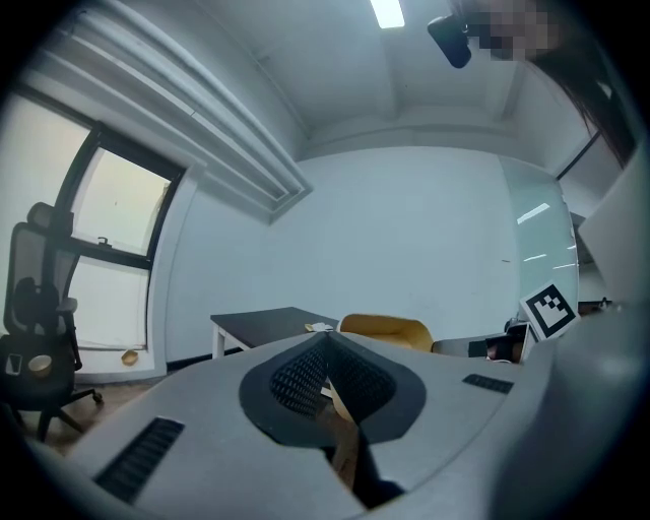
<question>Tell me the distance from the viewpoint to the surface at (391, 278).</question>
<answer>51.1 in</answer>
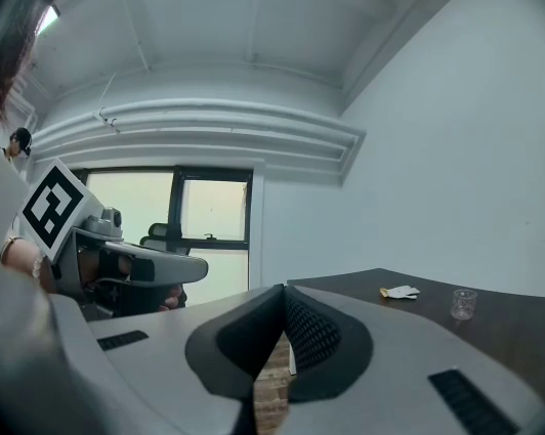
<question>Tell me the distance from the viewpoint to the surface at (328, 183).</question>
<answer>78.7 in</answer>
